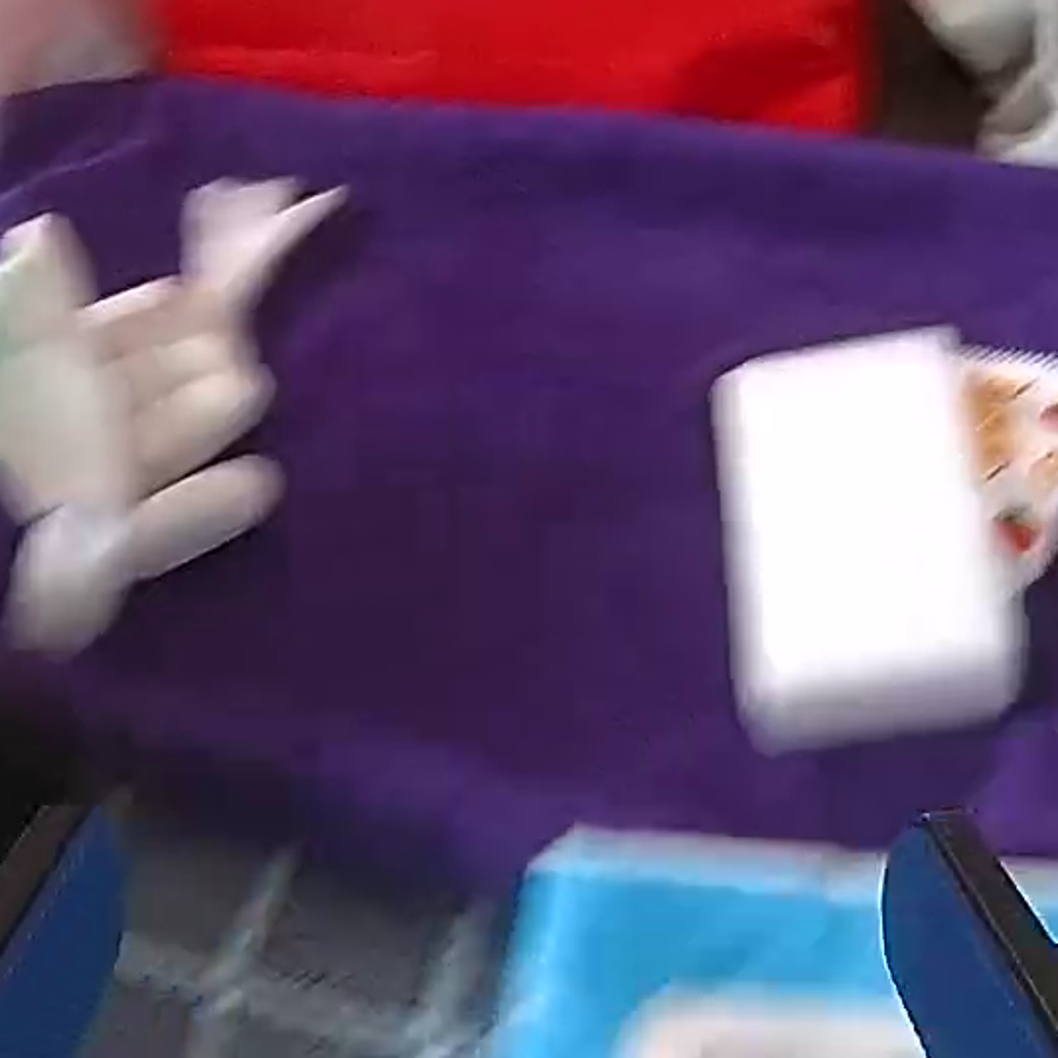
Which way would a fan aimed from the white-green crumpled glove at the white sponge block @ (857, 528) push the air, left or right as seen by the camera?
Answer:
Right.
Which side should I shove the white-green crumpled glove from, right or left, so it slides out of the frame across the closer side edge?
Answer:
Right.
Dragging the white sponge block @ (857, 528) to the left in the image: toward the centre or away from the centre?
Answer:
Toward the centre.
